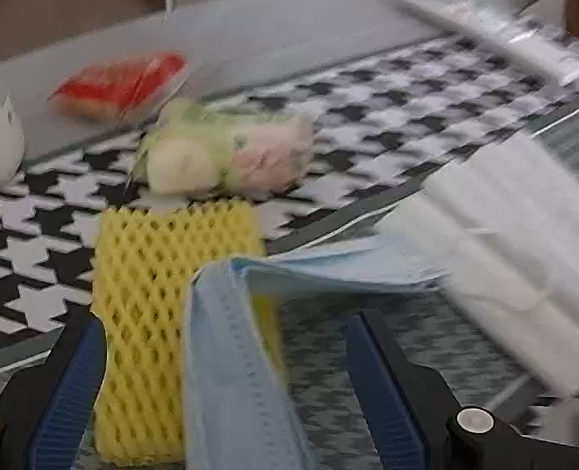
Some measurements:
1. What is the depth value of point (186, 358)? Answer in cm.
It's roughly 14.7 cm from the lens.
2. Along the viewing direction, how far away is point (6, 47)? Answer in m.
Close to 2.067 m.
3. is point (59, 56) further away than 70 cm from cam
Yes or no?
No.
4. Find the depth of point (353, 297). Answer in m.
Depth: 0.211 m.
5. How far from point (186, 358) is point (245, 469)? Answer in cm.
I get 3.8 cm.
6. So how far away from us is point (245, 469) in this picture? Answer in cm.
Close to 13.3 cm.
